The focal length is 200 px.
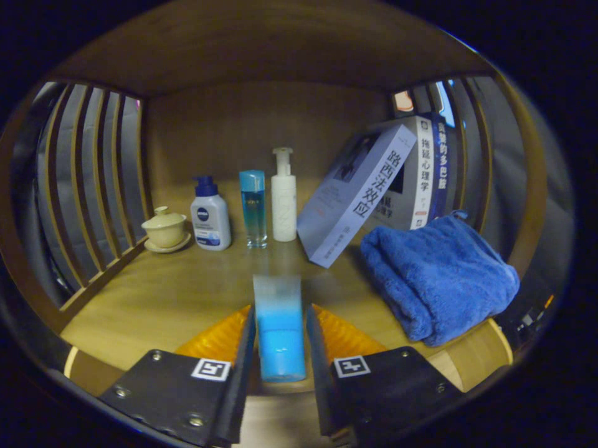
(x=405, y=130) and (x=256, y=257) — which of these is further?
(x=256, y=257)

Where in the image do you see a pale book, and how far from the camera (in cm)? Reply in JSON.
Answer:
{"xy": [354, 196], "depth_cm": 25.8}

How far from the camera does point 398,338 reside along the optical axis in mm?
152

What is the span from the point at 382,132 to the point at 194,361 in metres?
0.367

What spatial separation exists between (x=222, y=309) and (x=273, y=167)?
30.9 cm

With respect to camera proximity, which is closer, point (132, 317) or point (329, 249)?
point (132, 317)

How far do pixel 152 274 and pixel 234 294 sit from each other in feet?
0.483

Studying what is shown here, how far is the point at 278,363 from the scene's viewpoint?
0.104 metres

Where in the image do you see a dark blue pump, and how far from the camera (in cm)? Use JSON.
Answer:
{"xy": [209, 216], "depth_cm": 31.5}

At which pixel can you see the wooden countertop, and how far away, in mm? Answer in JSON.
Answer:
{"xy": [177, 292], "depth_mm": 214}

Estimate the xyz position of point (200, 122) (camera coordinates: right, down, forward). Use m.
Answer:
(-0.192, -0.240, 0.328)

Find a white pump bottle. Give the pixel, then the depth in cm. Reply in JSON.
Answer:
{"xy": [283, 196], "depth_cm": 35.7}

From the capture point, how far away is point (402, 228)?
296 millimetres

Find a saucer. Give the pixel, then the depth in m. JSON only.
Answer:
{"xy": [158, 249], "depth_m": 0.299}

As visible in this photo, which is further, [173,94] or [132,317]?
[173,94]

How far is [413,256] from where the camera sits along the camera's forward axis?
19.2 cm

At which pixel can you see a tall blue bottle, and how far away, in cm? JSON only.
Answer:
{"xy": [252, 209], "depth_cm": 33.6}

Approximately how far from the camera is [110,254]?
0.723 ft

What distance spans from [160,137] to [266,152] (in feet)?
0.777

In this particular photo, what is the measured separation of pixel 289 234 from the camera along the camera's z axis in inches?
14.98

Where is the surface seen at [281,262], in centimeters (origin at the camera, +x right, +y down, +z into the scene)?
(-2.6, 6.7, 30.7)

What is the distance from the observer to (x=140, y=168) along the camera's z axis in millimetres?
312

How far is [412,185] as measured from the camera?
264 millimetres
